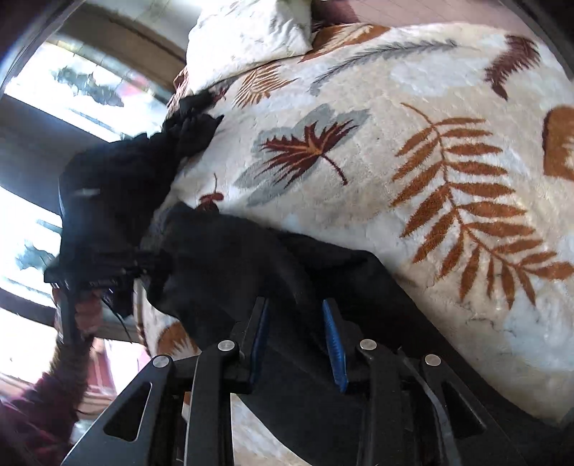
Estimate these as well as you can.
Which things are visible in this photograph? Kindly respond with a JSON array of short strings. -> ["dark cloth or garment", "leaf-patterned bedding", "black gripper fingers", "white pillow or cushion", "person's hand"]
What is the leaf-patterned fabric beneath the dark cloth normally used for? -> It appears to be bedding, which is normally used to cover a bed and provide comfort during sleep.
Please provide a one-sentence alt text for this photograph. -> A gripper reaches over a dark garment or cloth lying on bedding printed with brown and grey leaves.
The point at x=233, y=258 and the spot at pixel x=147, y=329: distance? A rough figure will do. Tell me briefly. -> Best guess: 11 in.
